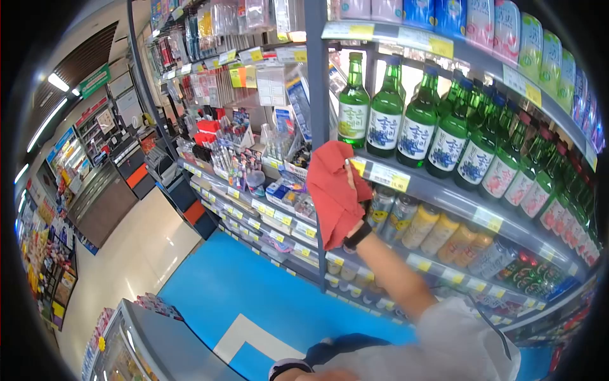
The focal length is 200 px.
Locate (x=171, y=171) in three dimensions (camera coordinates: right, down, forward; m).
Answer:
(-1.072, -0.191, 1.176)

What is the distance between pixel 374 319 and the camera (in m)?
1.228

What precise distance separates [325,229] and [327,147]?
0.583 feet

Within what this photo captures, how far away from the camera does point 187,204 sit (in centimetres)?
144.1

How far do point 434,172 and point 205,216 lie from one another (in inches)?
72.99

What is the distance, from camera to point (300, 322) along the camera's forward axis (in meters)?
1.388

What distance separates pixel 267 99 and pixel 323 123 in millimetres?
270

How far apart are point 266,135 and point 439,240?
0.751 meters

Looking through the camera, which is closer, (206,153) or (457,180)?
(457,180)

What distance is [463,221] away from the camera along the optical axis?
39.2 centimetres

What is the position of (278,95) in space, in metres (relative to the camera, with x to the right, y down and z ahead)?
(-0.106, -0.299, 0.512)

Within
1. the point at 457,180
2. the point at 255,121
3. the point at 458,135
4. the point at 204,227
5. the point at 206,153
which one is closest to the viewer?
the point at 458,135

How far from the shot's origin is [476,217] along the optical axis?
31.0cm

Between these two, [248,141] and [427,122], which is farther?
[248,141]

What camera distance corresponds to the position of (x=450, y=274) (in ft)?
1.577

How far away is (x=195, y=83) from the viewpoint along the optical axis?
0.665m

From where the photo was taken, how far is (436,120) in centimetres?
29.1

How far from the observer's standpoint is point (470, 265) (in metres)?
0.443

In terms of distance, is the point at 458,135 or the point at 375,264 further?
the point at 375,264

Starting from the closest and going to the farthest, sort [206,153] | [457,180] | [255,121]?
[457,180] < [206,153] < [255,121]

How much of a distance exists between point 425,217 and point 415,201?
49 millimetres

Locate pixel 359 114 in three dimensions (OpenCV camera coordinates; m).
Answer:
(0.090, -0.163, 0.355)

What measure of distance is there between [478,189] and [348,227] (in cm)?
30.3
